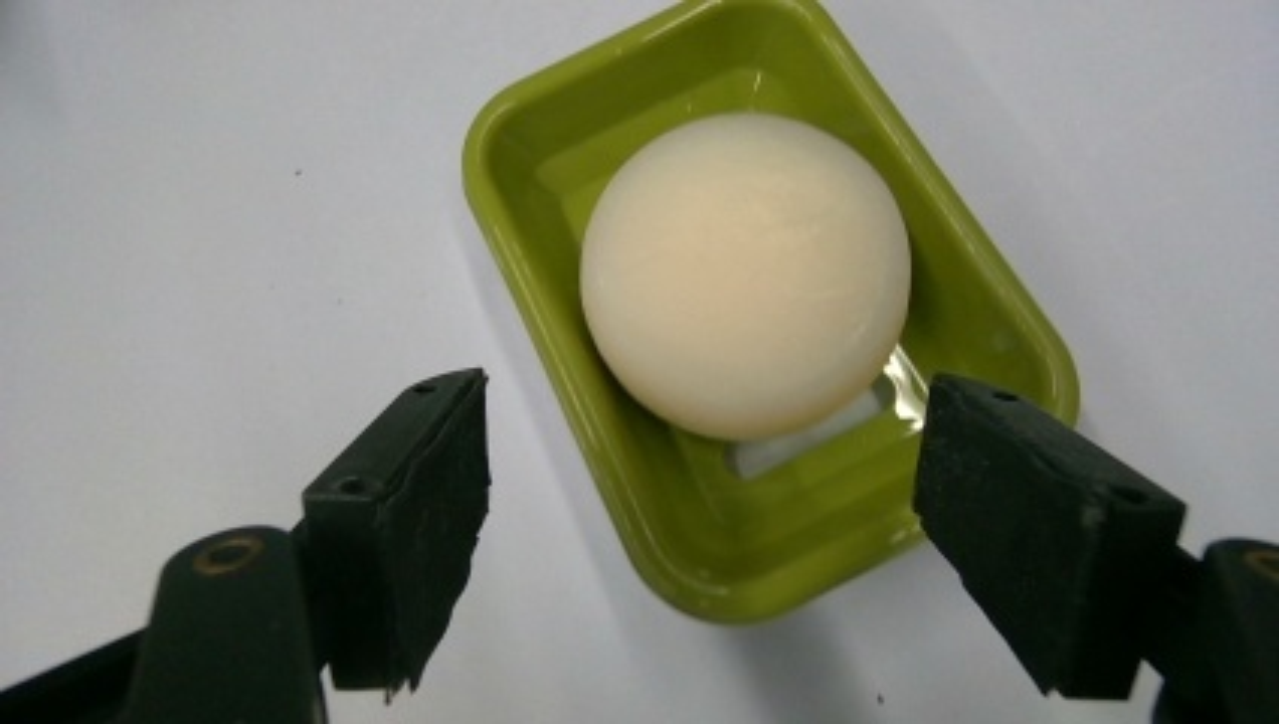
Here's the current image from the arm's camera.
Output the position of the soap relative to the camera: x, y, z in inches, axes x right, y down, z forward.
(0.8, -0.8, 4.9)

